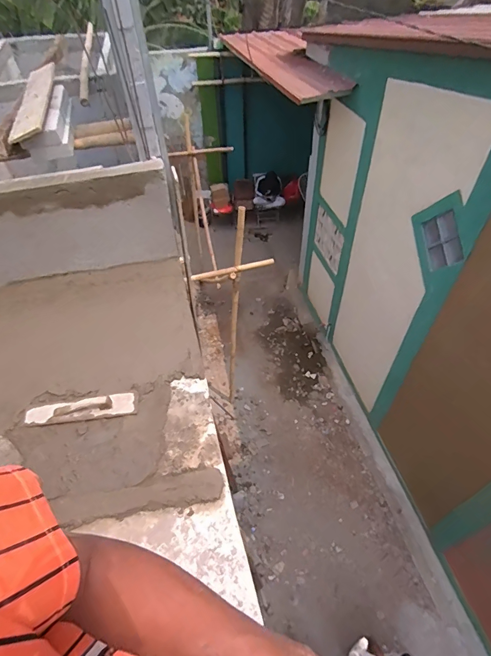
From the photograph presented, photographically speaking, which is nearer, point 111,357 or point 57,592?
point 57,592

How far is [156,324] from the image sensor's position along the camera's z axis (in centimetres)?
200.9

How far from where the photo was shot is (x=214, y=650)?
11.20 inches

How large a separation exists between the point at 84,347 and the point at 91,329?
109mm

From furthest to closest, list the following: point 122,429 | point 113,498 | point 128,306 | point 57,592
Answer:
1. point 128,306
2. point 122,429
3. point 113,498
4. point 57,592

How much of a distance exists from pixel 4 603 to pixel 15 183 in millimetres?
2024

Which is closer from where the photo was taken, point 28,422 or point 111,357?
point 28,422

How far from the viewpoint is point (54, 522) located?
0.32 meters

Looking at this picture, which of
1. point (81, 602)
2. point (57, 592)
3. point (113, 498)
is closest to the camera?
point (57, 592)

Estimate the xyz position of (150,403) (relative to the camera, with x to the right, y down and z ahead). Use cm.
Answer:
(-43.3, 34.2, 165.7)

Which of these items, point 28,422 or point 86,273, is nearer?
point 28,422

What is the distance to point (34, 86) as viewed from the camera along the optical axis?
1.98 meters

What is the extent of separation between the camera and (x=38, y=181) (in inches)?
70.75

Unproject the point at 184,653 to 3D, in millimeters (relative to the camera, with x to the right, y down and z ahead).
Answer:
(-49, 256, 289)

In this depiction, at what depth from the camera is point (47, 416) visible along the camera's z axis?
1.59m

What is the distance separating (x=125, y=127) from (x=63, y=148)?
0.40m

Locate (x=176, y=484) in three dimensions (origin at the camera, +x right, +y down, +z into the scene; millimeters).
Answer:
(-270, 607, 1423)

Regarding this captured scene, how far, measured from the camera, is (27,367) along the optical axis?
1.94 metres

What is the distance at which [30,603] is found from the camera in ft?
0.82

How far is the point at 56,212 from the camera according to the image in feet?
6.38

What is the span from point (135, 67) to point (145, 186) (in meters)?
0.53

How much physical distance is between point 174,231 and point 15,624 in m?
2.12

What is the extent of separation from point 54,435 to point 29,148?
141.2cm
